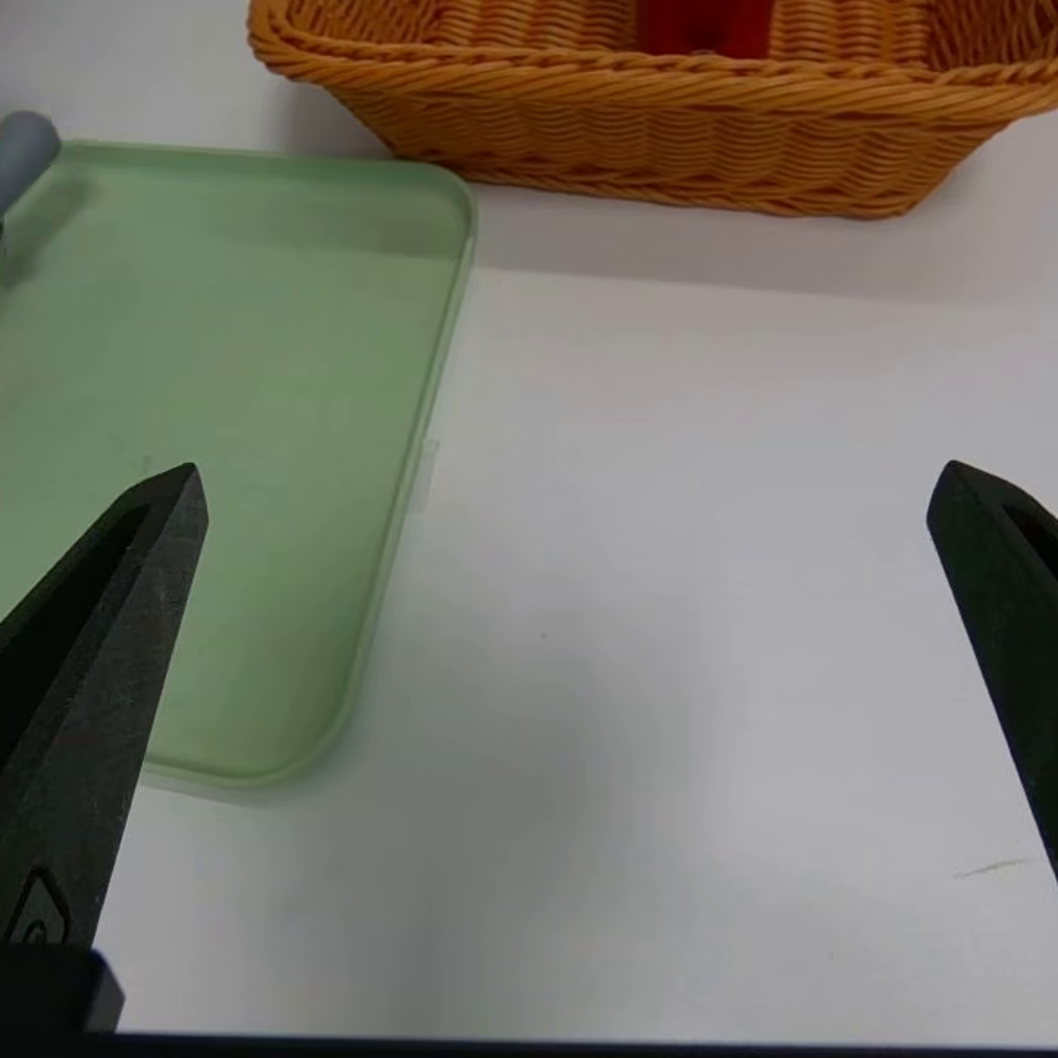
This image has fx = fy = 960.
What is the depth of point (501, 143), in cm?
38.1
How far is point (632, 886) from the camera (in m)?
0.28
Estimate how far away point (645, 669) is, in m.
0.31
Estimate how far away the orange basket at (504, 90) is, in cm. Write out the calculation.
Actual size ≈ 24.5 cm
Edge pixels: (350, 108), (1051, 108)
Apparent size = 1051 - 350 = 701 px
Depth = focal length · actual size / apparent size = 960 · 24.5 / 701 = 33.6 cm
